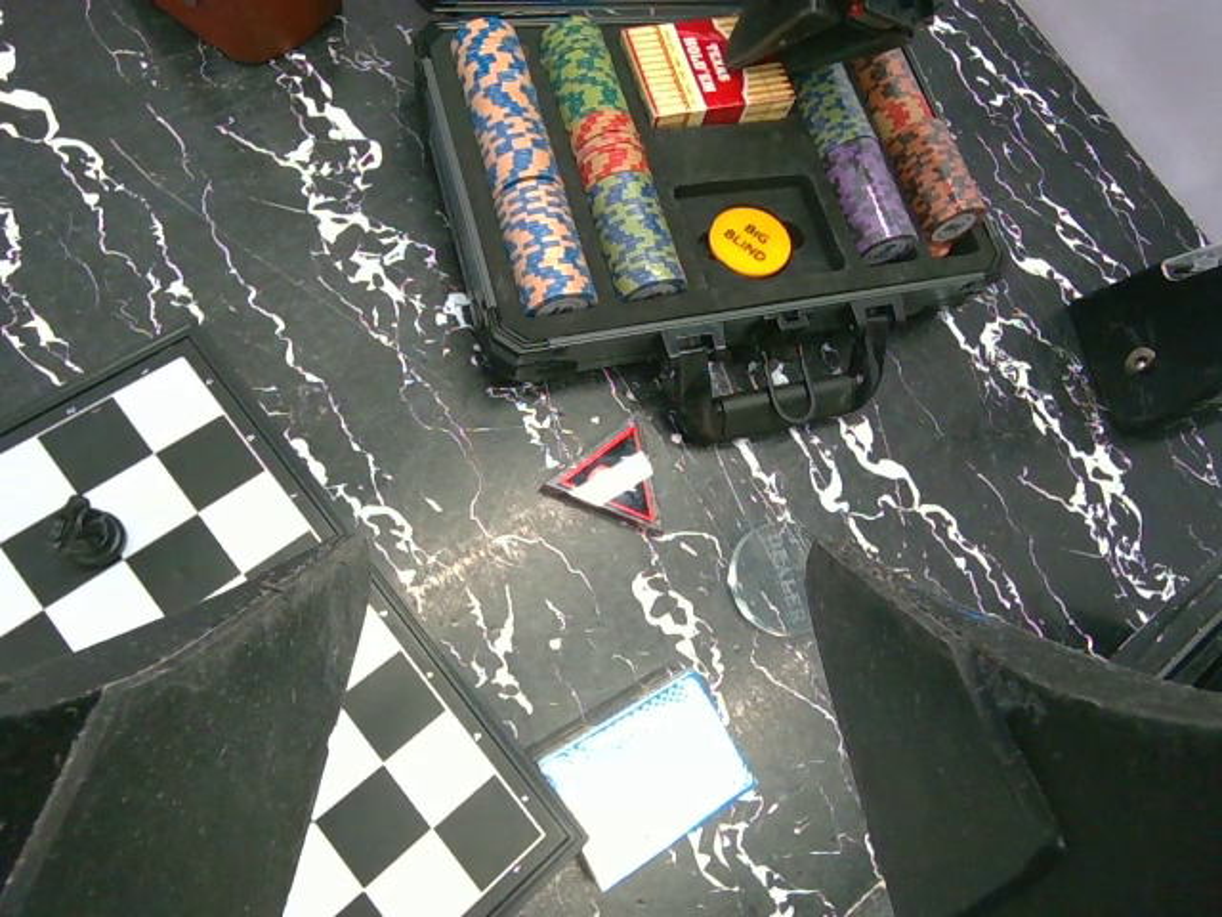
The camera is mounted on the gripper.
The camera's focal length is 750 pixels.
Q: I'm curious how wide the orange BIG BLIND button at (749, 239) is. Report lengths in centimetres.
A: 4.7
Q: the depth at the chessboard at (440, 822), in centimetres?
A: 32.9
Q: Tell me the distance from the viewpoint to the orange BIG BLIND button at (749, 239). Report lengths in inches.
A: 17.3
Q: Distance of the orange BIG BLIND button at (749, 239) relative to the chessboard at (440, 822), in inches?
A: 13.8
